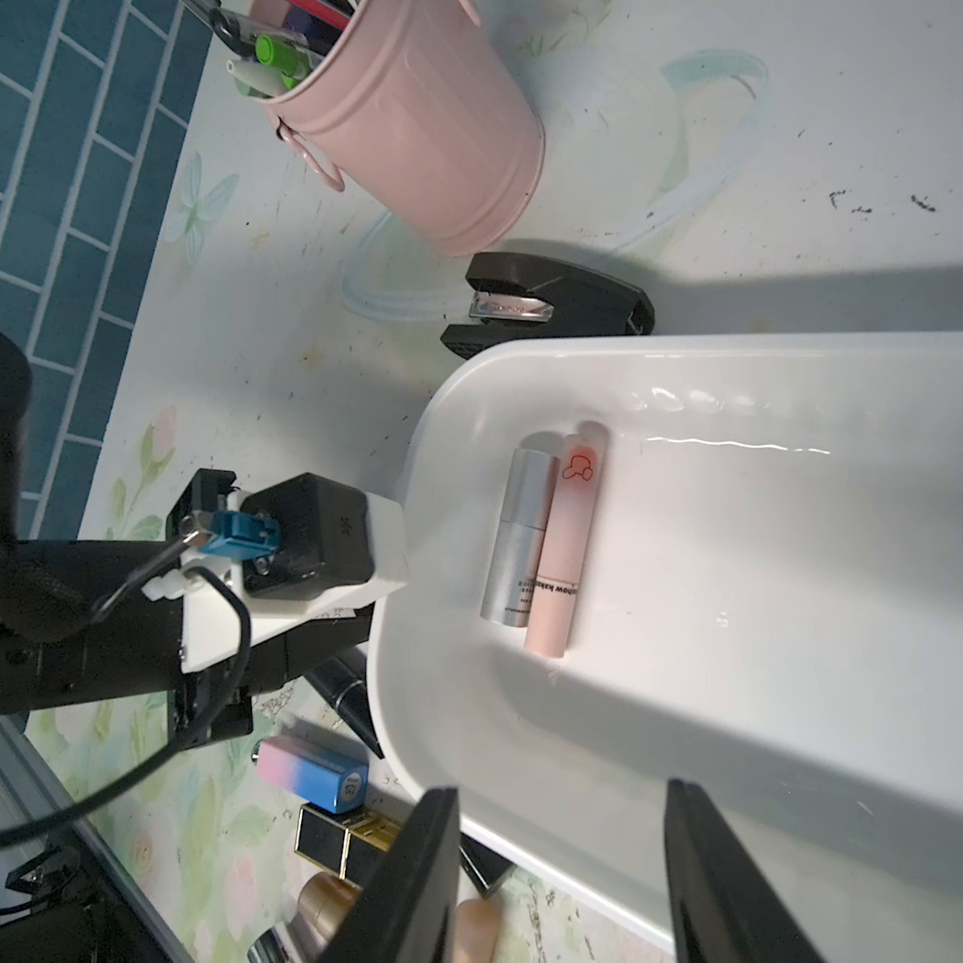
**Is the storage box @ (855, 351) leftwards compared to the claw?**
No

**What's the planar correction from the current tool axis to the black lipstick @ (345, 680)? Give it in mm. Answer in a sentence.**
The sideways and vertical offset from the gripper's axis to the black lipstick @ (345, 680) is 111 millimeters left and 127 millimeters down.

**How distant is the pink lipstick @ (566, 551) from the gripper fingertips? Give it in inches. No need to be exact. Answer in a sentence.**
The distance separating the pink lipstick @ (566, 551) from the fingertips is 6 inches.

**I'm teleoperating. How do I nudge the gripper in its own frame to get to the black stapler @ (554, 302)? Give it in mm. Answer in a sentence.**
The TCP reaches the black stapler @ (554, 302) after a tool-frame translation of 2 millimeters right, 51 millimeters up and 201 millimeters forward.

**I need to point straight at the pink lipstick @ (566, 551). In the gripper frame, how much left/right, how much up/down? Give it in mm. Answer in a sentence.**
To center the pink lipstick @ (566, 551) on the tool axis, the gripper moves 7 millimeters right and 39 millimeters down.

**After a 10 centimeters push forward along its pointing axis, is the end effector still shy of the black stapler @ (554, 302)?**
Yes

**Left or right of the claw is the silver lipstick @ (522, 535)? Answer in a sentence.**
To line up with the silver lipstick @ (522, 535), the gripper must shift left.

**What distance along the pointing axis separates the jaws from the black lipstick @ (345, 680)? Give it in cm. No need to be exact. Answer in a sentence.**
The gripper's remaining advance to be level with the black lipstick @ (345, 680) is 16 centimeters.

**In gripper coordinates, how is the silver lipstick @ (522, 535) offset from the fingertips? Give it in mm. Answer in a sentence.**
The fingertips will meet the silver lipstick @ (522, 535) after a gripper-frame move of 13 millimeters left, 37 millimeters down and 151 millimeters forward.

